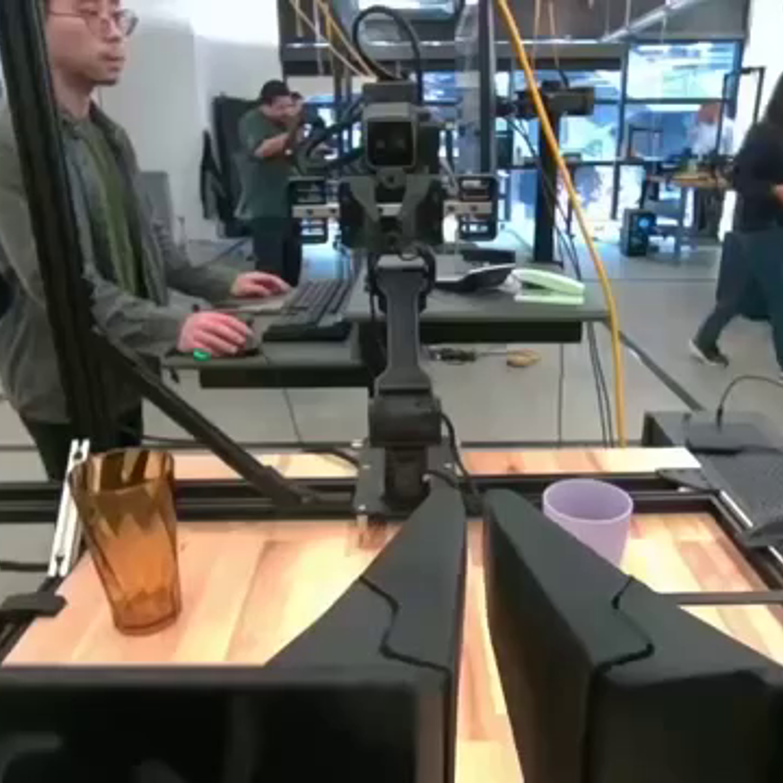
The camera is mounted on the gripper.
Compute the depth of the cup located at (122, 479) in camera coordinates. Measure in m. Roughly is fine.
Depth: 0.64m.
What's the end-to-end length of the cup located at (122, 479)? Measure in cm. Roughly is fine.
I'd say 17cm.
